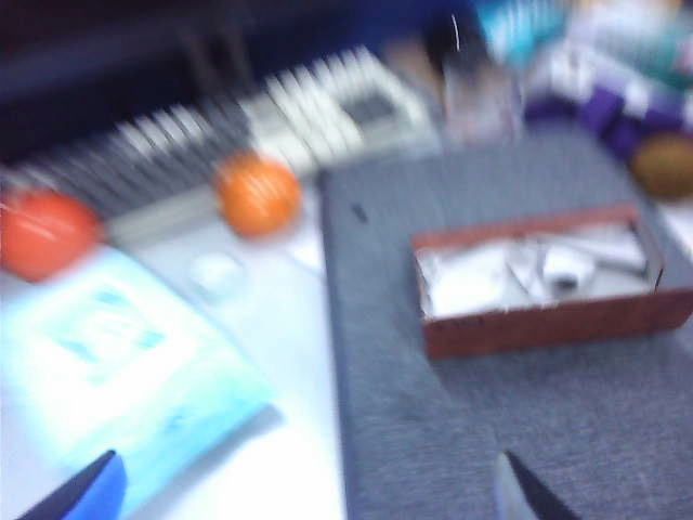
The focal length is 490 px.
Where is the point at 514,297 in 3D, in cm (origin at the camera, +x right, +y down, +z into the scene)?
(11.3, 2.6, 35.0)

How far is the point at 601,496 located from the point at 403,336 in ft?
0.479

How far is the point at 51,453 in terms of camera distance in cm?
29.3

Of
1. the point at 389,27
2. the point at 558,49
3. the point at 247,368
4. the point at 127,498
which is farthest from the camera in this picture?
the point at 389,27

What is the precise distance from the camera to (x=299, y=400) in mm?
344

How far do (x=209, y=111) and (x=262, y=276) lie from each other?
0.775 feet

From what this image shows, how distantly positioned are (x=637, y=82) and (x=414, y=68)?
0.866ft

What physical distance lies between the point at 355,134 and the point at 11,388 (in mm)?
374

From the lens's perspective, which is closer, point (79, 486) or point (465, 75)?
point (79, 486)

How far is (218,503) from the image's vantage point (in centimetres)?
30.1

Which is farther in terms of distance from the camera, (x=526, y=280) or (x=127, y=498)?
(x=526, y=280)

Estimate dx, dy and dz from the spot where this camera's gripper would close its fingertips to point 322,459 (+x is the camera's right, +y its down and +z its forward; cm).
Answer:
(-1.2, 8.8, 21.9)

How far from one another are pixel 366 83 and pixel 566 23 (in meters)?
0.262

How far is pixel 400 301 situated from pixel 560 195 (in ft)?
0.567

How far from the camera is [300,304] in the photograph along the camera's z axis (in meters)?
0.404

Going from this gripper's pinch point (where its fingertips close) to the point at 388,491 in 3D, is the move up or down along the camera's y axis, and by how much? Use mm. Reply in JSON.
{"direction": "down", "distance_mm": 89}

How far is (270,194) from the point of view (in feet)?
1.410

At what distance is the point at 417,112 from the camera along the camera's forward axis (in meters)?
0.543

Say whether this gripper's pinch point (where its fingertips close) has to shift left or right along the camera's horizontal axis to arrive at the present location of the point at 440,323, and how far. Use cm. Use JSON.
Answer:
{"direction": "right", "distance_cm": 5.9}

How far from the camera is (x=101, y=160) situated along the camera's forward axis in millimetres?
506

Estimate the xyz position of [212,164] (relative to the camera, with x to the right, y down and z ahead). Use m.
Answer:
(-0.144, -0.098, 0.497)

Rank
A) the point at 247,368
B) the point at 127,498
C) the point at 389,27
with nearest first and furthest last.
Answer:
the point at 127,498, the point at 247,368, the point at 389,27

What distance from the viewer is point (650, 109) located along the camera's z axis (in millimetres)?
466

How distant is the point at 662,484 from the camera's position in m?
0.262

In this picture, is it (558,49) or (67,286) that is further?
(558,49)

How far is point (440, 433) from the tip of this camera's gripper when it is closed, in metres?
0.218

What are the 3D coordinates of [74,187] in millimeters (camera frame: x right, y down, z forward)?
(-275, -72, 482)
